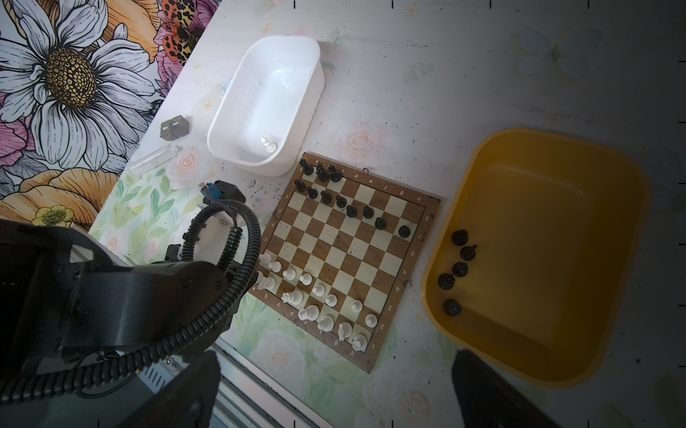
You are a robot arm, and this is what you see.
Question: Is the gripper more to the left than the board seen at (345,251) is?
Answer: Yes.

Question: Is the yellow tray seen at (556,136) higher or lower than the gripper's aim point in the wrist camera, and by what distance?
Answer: Approximately 5.0 centimetres up.

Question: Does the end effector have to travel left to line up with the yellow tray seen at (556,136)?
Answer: No.

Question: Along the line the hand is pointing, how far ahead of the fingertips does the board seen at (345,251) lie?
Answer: 24.0 centimetres forward.

